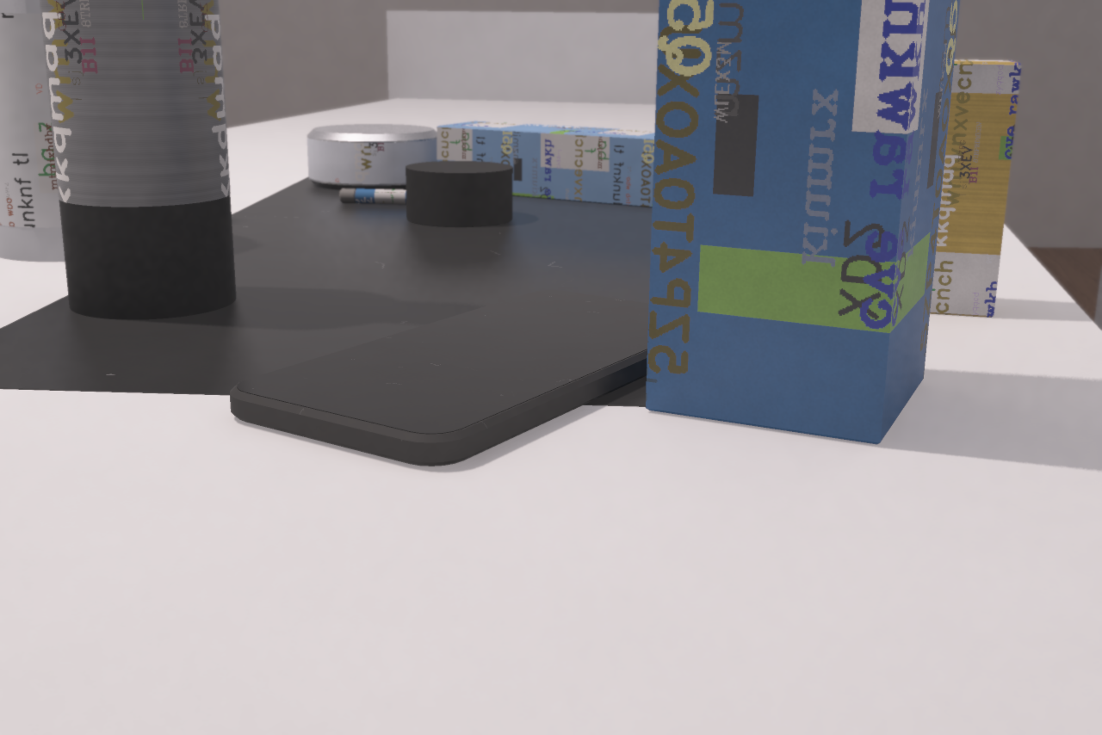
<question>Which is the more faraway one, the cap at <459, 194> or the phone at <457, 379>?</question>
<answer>the cap</answer>
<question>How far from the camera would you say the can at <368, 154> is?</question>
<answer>30 in</answer>
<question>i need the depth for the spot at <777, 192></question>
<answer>12 in</answer>
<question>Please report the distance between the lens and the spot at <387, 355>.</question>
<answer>14 in</answer>
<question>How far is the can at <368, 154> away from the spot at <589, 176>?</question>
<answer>5 in</answer>
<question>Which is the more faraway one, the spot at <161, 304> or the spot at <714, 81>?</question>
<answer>the spot at <161, 304></answer>
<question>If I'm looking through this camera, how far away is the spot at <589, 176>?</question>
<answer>29 in</answer>
